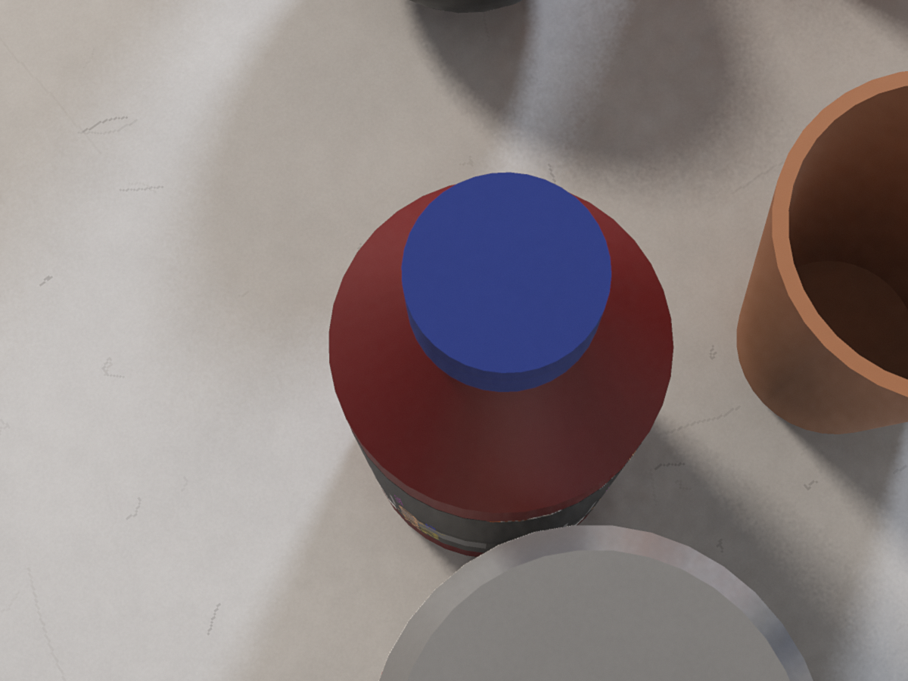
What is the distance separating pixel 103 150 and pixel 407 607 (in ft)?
0.459

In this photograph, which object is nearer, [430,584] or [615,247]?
[615,247]

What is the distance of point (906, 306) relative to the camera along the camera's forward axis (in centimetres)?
31.7

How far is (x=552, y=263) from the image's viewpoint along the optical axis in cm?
18.6

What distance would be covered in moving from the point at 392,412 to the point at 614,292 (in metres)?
0.041

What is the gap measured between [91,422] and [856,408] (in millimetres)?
178

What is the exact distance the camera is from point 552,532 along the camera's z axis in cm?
19.2

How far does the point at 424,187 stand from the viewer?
0.331 metres

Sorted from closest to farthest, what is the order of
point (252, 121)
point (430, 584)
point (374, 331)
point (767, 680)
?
point (767, 680) → point (374, 331) → point (430, 584) → point (252, 121)

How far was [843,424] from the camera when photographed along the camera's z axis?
0.289 metres

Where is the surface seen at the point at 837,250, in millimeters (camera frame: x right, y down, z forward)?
(93, -22, 315)

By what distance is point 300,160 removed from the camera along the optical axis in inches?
13.14

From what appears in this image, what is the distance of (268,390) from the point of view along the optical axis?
1.047 ft

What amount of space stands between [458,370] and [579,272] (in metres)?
0.023

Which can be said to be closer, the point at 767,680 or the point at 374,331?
the point at 767,680

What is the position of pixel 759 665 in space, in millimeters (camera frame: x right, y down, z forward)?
(43, 46, 183)

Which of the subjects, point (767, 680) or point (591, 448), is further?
point (591, 448)

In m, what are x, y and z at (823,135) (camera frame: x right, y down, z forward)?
(0.070, -0.039, 0.246)

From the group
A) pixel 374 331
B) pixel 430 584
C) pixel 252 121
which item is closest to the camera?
pixel 374 331

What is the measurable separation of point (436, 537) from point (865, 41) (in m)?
0.172

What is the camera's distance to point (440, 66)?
33.9 centimetres

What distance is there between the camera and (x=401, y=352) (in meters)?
0.206
